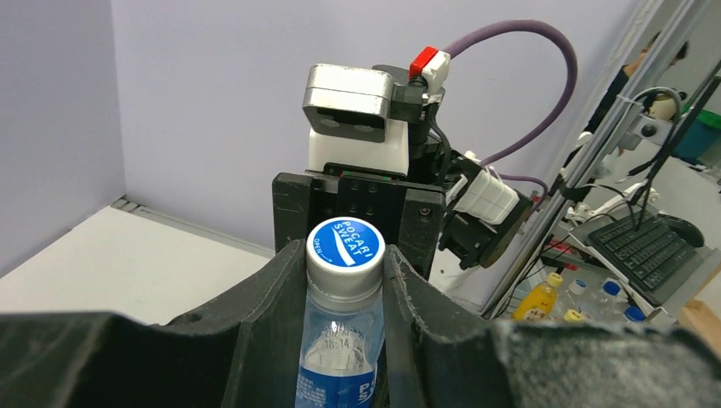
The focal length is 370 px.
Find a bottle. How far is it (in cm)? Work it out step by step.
Location: (534, 309)
Opposite edges: (531, 292), (551, 309)
Span in the image = sqrt((551 - 531)^2 + (309 - 292)^2) = 26 px
Real span: about 5.6 cm
Depth = focal length * real span / span in the image = 370 * 5.6 / 26 = 79.7 cm
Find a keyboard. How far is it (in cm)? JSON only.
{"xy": [650, 254], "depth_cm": 66.7}
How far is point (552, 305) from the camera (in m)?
0.825
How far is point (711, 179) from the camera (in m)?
2.322
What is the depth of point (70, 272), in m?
0.750
